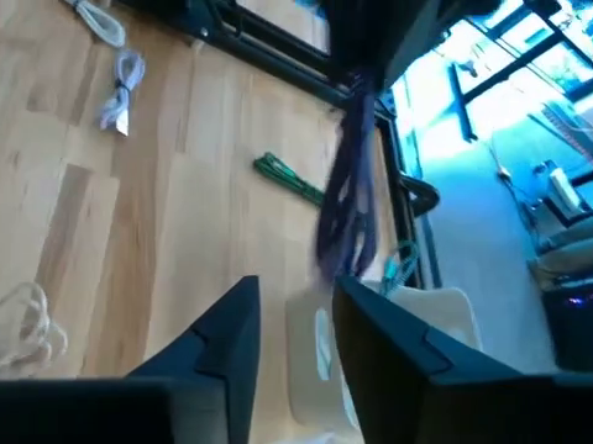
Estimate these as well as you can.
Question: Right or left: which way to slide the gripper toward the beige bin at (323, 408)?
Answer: Right

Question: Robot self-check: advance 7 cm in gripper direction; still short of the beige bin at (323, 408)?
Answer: Yes

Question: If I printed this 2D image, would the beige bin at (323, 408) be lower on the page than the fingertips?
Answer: Yes

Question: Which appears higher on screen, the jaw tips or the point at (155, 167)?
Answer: The point at (155, 167)

